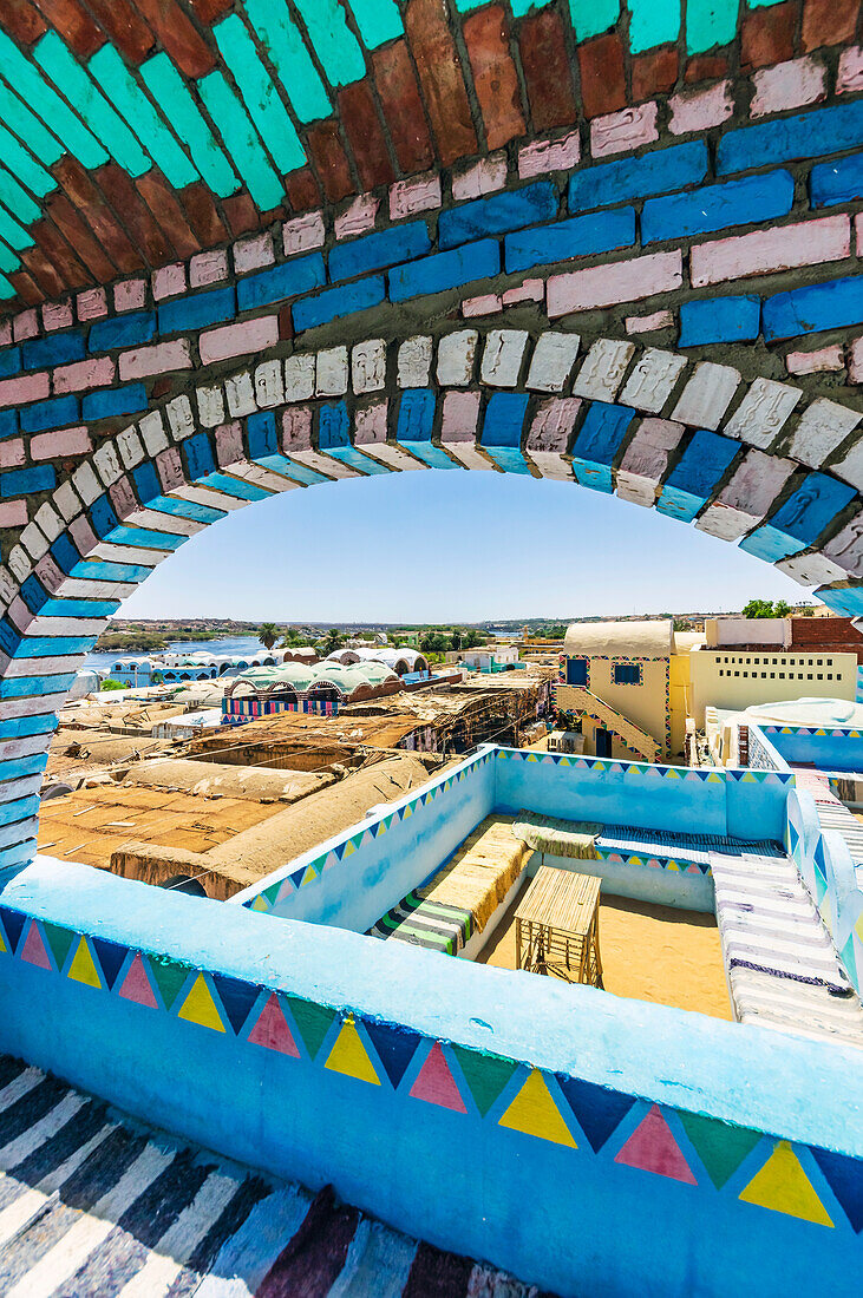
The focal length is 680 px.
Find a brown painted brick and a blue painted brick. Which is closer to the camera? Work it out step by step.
Brown painted brick: at (403, 106), depth ≈ 104.4 cm
Blue painted brick: at (718, 207), depth ≈ 92.6 cm
Compare the depths: 92.6 < 104.4
Answer: blue painted brick
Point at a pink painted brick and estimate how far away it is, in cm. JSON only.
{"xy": [771, 250], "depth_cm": 90.3}
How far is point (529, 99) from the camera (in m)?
0.991
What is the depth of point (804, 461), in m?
0.876
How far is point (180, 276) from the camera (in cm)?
130.7
